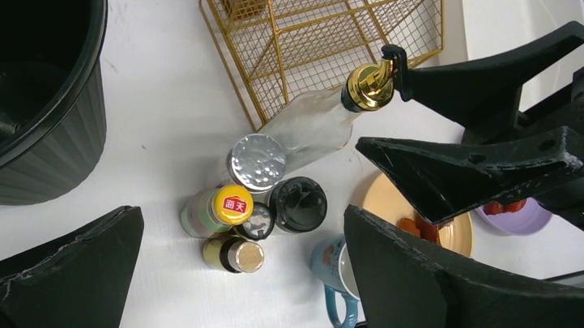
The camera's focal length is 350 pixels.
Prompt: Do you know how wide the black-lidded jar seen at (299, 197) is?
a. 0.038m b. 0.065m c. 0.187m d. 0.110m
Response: b

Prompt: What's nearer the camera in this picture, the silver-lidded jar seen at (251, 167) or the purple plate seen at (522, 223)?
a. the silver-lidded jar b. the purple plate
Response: a

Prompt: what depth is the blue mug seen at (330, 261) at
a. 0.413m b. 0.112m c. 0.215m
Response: a

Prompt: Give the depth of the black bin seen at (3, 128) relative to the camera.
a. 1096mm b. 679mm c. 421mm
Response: c

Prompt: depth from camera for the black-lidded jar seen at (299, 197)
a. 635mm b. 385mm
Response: b

